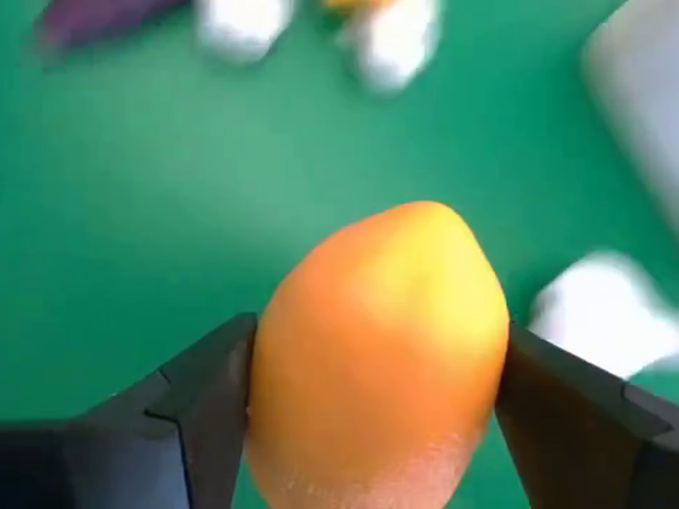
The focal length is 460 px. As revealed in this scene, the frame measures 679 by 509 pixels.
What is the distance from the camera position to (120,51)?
0.639 ft

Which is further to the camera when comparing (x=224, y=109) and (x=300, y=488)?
(x=224, y=109)

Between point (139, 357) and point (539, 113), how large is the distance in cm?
22.9

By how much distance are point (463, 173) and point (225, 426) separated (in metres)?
0.187

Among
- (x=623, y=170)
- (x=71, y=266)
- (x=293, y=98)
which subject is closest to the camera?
(x=71, y=266)

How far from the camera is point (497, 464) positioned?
0.233 m

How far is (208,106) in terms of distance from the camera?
203 millimetres

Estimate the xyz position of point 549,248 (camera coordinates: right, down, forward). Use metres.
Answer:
(0.111, -0.003, 0.242)

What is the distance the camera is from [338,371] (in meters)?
0.080

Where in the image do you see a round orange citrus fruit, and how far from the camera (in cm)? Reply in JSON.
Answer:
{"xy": [378, 347], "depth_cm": 7.9}

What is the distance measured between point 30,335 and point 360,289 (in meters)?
0.168

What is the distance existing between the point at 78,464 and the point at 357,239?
6.0cm

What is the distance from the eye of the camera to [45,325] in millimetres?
186

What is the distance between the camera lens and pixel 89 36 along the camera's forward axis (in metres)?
0.184

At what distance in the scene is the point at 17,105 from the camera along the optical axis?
185 millimetres

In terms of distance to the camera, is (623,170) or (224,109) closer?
(224,109)

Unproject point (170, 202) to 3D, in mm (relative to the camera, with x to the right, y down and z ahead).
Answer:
(-73, -22, 199)

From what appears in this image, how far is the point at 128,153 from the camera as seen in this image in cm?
19.5
